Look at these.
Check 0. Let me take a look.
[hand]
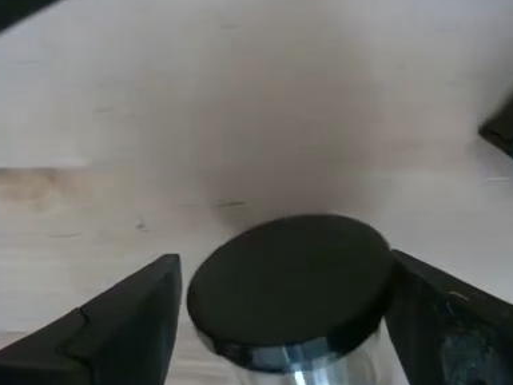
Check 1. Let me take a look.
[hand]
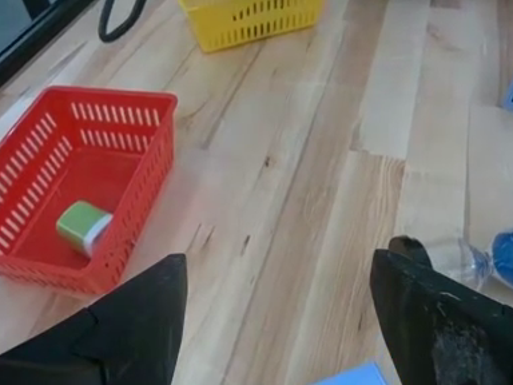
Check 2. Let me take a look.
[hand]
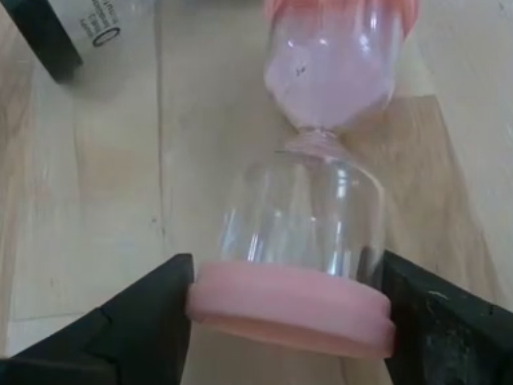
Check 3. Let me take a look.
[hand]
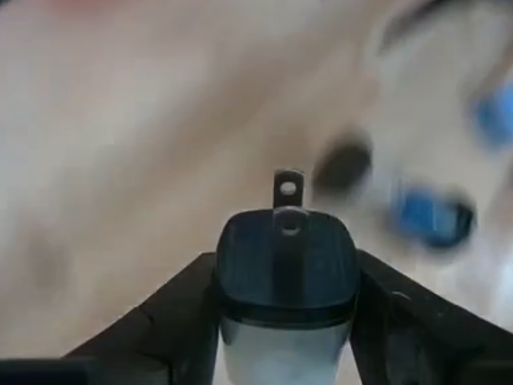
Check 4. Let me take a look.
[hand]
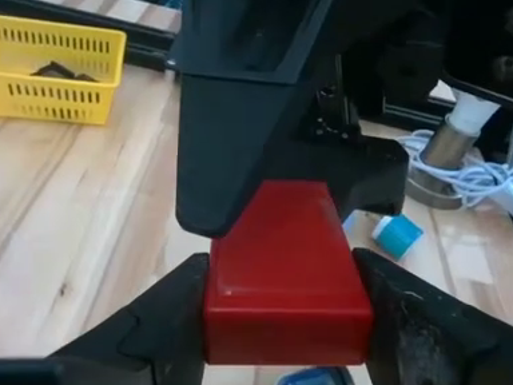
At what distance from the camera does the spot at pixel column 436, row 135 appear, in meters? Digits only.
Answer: 0.463
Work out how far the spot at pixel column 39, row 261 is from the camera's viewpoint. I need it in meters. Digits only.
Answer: 0.320
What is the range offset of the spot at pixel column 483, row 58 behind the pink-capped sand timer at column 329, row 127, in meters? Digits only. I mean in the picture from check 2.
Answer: 0.036
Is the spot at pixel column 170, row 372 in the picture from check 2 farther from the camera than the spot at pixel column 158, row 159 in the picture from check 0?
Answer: No.
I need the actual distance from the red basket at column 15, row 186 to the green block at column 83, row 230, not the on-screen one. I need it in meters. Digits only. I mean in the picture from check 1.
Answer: 0.076
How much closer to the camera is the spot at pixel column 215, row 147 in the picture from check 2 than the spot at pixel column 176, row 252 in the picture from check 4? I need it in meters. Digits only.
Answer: 0.217
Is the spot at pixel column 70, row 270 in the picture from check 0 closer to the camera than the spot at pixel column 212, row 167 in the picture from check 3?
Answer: Yes.
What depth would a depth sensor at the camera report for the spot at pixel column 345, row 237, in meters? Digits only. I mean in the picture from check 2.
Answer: 0.092
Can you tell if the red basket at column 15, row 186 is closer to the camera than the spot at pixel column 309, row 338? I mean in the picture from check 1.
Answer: No.
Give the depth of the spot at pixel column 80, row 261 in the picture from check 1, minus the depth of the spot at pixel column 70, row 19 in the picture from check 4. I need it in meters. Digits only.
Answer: -0.271
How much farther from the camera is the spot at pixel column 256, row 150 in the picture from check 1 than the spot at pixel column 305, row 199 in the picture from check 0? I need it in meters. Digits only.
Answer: 0.238
